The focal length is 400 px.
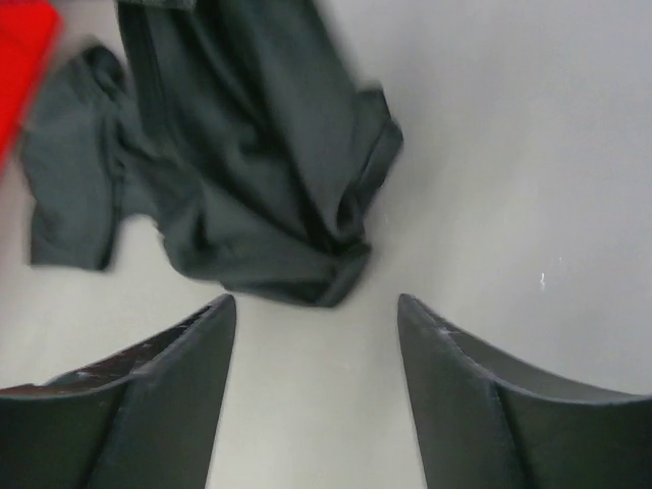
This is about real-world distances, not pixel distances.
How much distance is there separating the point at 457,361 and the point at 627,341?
0.704 ft

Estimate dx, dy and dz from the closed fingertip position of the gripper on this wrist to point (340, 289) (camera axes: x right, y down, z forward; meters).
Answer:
(0.014, 0.010, 0.136)

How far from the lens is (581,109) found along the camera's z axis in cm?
27.0

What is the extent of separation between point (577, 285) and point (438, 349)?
19.8 centimetres

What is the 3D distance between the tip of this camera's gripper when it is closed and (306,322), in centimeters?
15.0

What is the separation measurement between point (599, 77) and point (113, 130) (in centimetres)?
40.0

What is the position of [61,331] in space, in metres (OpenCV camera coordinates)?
(-0.240, 0.076, 0.358)

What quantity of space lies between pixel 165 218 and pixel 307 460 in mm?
219

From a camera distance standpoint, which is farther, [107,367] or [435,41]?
[435,41]

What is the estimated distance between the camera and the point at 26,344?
36.6cm

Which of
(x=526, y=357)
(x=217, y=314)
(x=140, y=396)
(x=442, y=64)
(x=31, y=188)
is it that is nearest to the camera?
(x=140, y=396)

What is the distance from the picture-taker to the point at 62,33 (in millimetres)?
442

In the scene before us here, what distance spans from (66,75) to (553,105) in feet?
1.44

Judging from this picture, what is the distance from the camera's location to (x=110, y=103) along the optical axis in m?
0.38

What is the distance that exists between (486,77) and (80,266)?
379 millimetres

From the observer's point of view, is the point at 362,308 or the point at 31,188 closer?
the point at 362,308

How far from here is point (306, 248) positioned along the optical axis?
0.28m

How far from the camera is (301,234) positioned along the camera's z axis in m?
0.28

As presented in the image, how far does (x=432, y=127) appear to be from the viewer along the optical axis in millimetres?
297

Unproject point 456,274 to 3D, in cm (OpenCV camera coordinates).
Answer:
(8.9, 1.8, 27.1)

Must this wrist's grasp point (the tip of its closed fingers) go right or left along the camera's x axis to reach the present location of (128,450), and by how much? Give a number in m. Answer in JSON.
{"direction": "left", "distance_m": 0.029}

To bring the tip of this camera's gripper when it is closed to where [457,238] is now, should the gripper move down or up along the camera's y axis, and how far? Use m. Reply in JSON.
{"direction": "up", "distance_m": 0.026}

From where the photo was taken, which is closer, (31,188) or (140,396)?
(140,396)

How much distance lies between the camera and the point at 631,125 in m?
0.26

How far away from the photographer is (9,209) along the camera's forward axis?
40.9 centimetres

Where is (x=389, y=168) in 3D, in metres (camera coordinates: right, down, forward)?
(0.047, -0.059, 0.296)

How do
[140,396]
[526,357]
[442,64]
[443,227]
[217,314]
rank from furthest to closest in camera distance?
1. [442,64]
2. [443,227]
3. [526,357]
4. [217,314]
5. [140,396]
